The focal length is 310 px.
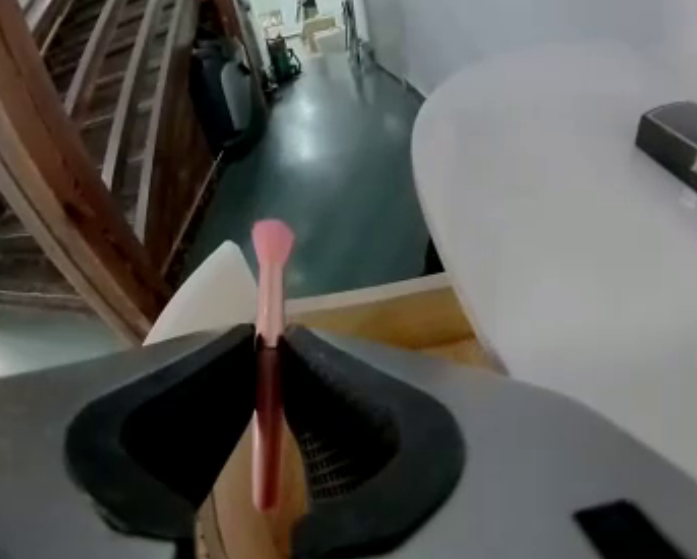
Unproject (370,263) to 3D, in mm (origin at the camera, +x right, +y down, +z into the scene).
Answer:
(91, -64, 1278)

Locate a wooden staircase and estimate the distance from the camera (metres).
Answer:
(59, 104), 0.392 metres

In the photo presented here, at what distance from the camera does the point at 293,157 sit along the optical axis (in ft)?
5.789

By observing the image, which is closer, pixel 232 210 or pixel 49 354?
pixel 49 354

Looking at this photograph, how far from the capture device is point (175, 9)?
3.458ft

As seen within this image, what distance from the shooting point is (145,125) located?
101.2 centimetres

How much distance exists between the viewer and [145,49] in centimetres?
72.9

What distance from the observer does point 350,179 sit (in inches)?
62.80

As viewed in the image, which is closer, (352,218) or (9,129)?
(9,129)

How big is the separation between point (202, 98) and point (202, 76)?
131 millimetres

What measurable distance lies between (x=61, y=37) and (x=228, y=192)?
181.1 centimetres

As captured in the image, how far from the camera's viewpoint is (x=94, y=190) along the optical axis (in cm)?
54.2

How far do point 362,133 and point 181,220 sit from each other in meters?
1.285

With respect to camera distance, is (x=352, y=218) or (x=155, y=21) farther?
(x=352, y=218)

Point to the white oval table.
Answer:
[637, 301]

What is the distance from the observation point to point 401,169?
1.608 m

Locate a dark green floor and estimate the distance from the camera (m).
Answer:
[334, 157], 1.730 m

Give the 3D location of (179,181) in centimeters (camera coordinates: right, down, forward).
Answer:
(-77.2, -42.2, 122.0)

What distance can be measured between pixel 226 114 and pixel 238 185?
17.85 inches

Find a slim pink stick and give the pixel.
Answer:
(273, 281)

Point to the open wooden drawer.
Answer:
[431, 318]

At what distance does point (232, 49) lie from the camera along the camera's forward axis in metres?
1.406
